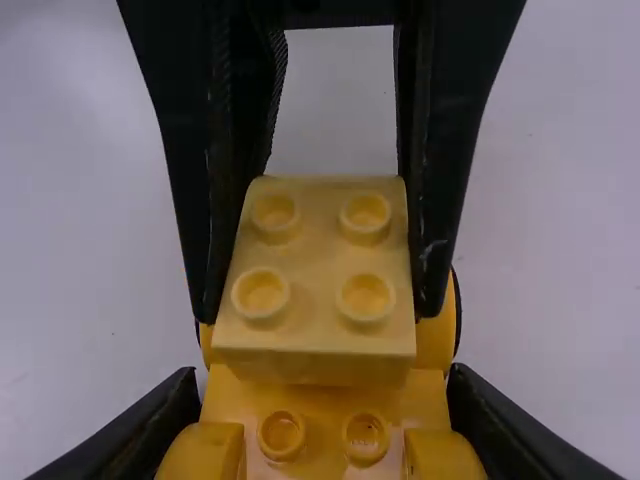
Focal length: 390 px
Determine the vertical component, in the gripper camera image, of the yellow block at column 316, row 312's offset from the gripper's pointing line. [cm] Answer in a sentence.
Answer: Shift 3.4 cm up to line up.
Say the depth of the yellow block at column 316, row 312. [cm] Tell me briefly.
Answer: Depth: 6.6 cm.
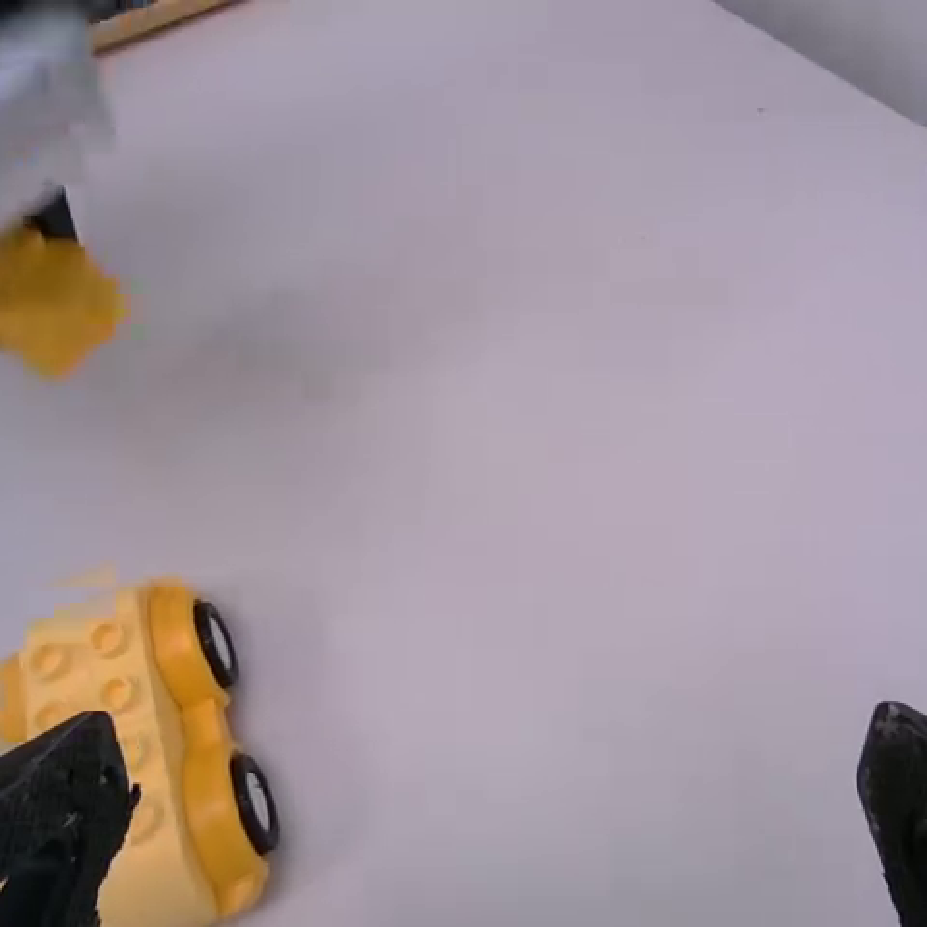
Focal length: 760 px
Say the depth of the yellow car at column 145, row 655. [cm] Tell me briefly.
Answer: Depth: 20.0 cm.
